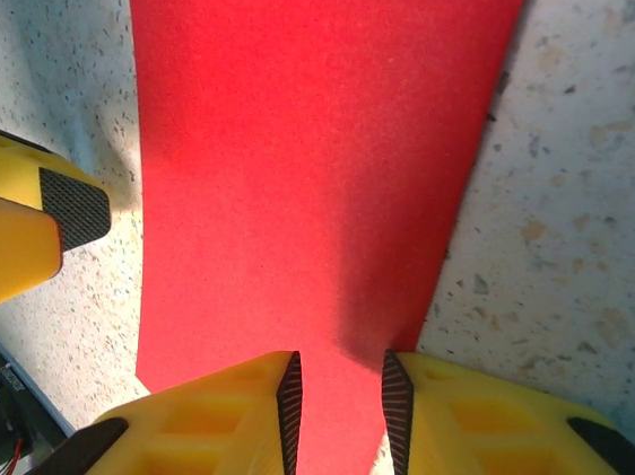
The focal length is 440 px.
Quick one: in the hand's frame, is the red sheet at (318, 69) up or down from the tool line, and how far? 5.9 cm up
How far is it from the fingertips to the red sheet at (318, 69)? about 6.2 cm
